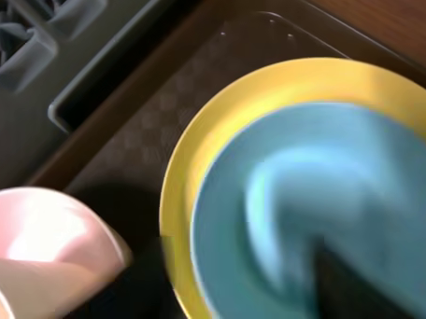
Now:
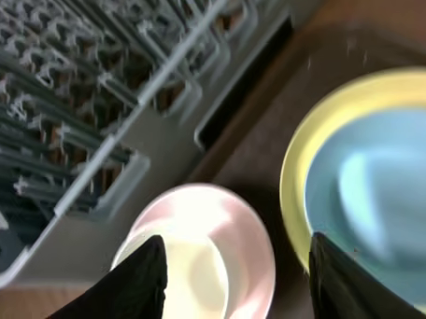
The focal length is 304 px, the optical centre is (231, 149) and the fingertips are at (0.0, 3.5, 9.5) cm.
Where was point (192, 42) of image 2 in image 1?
out of view
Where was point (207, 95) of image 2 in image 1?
[70, 53]
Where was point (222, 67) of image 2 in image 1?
[95, 14]
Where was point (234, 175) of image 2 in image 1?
[108, 172]
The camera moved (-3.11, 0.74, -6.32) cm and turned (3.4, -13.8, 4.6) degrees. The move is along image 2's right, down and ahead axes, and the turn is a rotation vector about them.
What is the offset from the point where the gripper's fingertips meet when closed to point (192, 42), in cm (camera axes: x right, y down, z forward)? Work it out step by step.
Same point in image 1: out of view, so can't triangulate
Estimated depth ≈ 21.4 cm
Right of the camera = (x - centre x) × depth / focal length = (192 - 231) × 21.4 / 304 = -2.7 cm
Down from the camera = (y - centre y) × depth / focal length = (42 - 149) × 21.4 / 304 = -7.5 cm
Offset = (right, down, depth) - fingertips = (-2.7, -7.5, 21.4) - (0.0, 3.5, 9.5) = (-2.7, -11.0, 11.9) cm
Between the fingers? no
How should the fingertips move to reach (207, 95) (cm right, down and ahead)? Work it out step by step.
Same point in image 1: (70, 53)
Lens distortion: small
Without the rotation = (70, 53) rotated by (-3.4, 13.8, -4.6) degrees = (151, 89)
Disparity in x = 151 - 207 = -56 px
Pixels from centre = 151 - 231 = -80 px
Depth = (focal length × move right - pixels from centre × move ahead) / disparity = (304 × (-3.11) - (-80) × (-6.32)) / (-56) = (-945.44 - 505.6) / (-56) = -1451.04 / (-56) = 25.9 cm
Right of the camera = (x - centre x) × depth / focal length = (207 - 231) × 25.9 / 304 = -2.0 cm
Down from the camera = (y - centre y) × depth / focal length = (95 - 149) × 25.9 / 304 = -4.6 cm
Offset = (right, down, depth) - fingertips = (-2.0, -4.6, 25.9) - (0.0, 3.5, 9.5) = (-2.0, -8.1, 16.4) cm
Between the fingers? no
